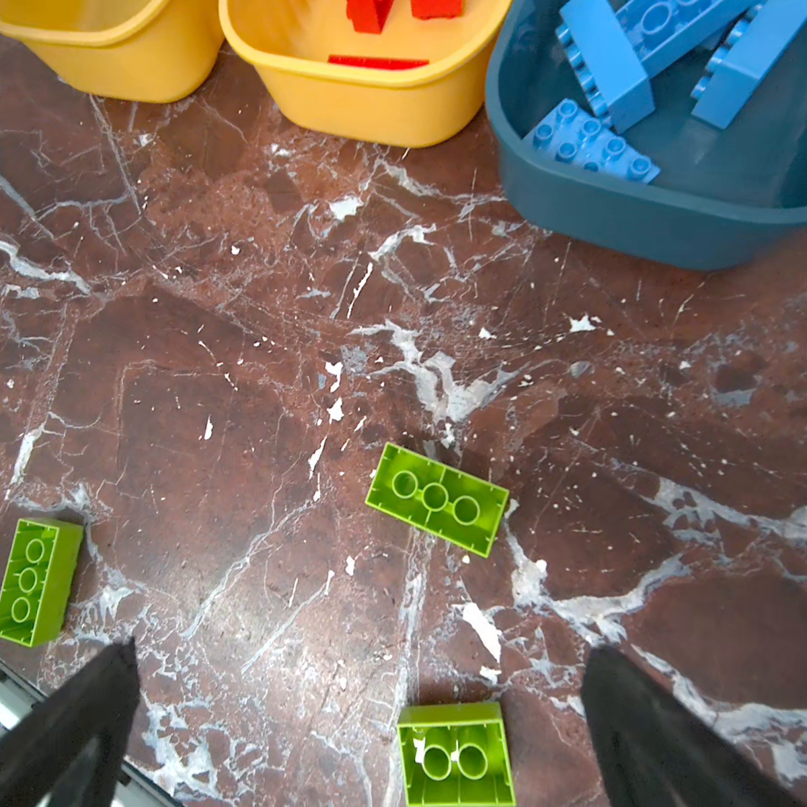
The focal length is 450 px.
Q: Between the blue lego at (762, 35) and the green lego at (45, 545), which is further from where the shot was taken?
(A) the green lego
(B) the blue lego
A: (A)
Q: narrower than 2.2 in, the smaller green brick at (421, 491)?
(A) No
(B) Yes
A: (B)
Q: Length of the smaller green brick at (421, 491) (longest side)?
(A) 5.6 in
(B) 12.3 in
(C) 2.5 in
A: (C)
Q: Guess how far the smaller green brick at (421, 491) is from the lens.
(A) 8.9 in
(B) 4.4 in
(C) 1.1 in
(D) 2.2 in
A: (A)
